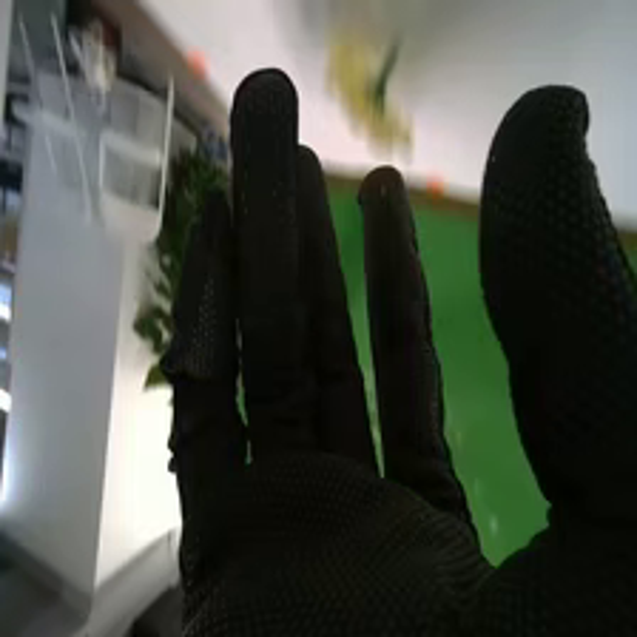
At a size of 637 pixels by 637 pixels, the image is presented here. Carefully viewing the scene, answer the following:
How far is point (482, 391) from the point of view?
1.054 m

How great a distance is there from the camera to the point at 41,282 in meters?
2.527

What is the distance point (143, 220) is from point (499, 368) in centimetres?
230.0

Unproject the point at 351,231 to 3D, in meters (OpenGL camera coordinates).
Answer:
(0.106, 0.170, -1.153)

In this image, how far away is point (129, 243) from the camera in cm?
240.8

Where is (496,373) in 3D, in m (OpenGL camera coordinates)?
(0.571, -0.106, -1.044)

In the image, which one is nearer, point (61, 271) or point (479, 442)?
point (479, 442)

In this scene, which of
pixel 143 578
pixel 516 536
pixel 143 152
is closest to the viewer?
pixel 516 536

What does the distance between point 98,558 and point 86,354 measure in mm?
933

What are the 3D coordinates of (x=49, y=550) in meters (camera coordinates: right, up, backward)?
(-2.187, -1.060, -2.565)

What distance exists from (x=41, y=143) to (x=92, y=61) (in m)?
1.623

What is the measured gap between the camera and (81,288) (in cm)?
246.8

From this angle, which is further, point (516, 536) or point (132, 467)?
point (132, 467)

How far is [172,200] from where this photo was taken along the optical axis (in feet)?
8.410

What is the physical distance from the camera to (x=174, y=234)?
8.403 feet

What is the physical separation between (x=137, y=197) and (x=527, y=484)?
2477 mm

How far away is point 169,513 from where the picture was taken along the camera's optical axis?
3268mm

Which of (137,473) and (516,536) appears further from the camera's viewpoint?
(137,473)

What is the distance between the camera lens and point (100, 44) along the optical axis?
4.566 feet

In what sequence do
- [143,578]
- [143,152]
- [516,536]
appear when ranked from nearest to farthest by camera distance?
[516,536]
[143,152]
[143,578]

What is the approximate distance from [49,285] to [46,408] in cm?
55.1

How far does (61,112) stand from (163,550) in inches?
93.82

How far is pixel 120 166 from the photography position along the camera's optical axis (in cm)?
225.2
